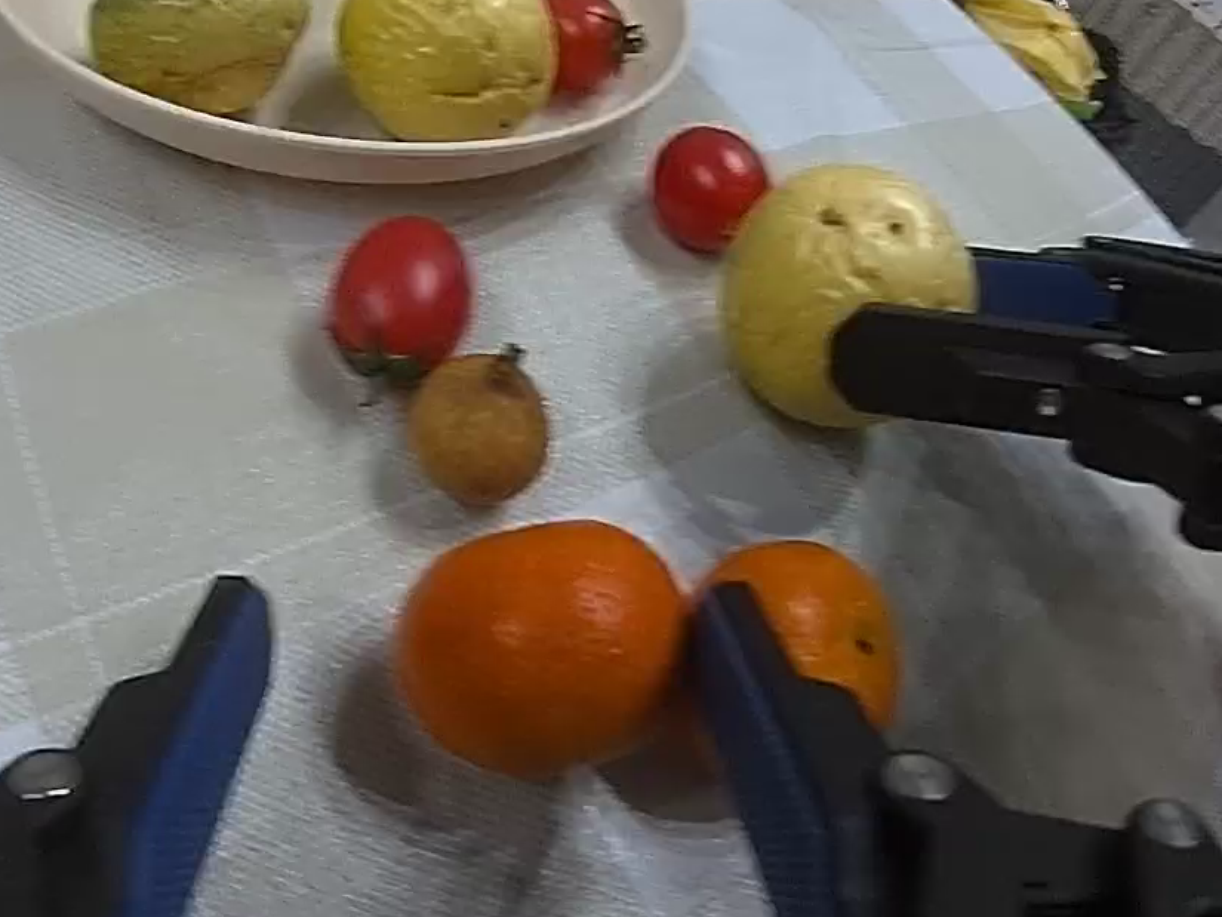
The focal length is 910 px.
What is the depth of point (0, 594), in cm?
13.1
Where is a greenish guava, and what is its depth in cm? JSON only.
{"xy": [196, 14], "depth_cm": 16.5}
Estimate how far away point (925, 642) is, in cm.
16.9
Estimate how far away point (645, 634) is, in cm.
11.5
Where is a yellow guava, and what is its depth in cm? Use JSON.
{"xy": [448, 55], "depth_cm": 17.9}
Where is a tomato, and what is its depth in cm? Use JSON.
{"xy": [585, 40], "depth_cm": 22.2}
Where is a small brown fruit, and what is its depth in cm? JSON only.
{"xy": [477, 428], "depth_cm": 14.9}
